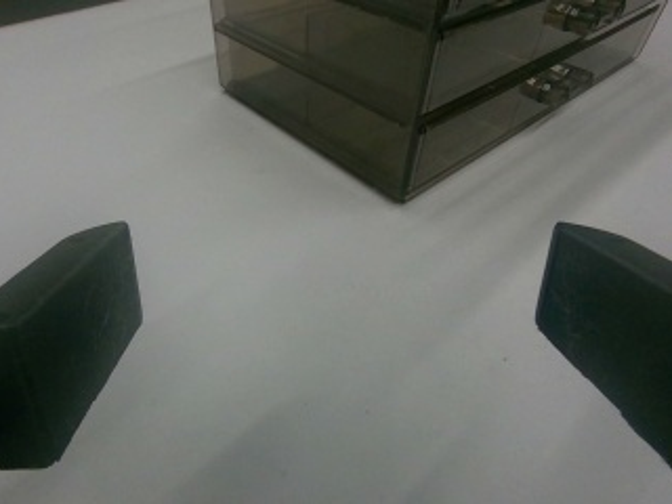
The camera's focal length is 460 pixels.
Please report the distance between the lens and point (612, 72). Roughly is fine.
about 0.29 m
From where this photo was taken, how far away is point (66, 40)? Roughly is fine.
about 0.30 m
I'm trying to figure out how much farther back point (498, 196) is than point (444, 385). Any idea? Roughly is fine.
about 0.07 m
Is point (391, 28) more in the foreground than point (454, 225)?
yes
